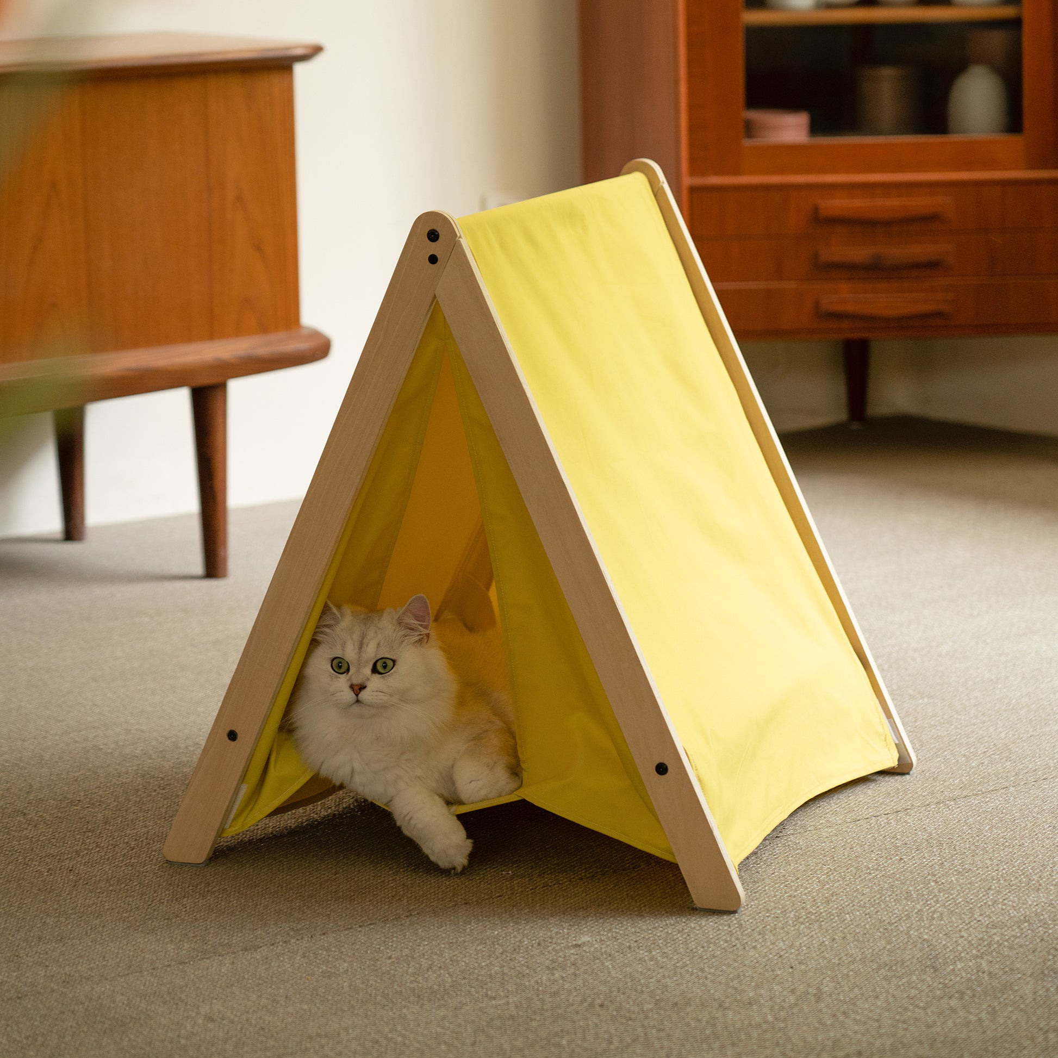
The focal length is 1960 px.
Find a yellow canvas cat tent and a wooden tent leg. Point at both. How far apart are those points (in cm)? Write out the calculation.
Yellow canvas cat tent: pixel (572, 542), depth ≈ 169.2 cm
Wooden tent leg: pixel (310, 541), depth ≈ 174.5 cm
Gap across the image ≈ 23.3 cm
Depth gap = 174.5 − 169.2 = 5.3 cm
Distance = √(gap across the image² + depth gap²) = √(23.3² + 5.3²) = 23.9 cm
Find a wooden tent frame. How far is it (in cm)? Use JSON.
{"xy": [550, 518], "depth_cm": 169.6}
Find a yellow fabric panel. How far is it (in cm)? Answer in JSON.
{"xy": [679, 502], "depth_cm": 186.7}
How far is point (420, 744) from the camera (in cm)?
180.9
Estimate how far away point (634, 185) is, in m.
1.99
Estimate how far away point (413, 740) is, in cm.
180.6
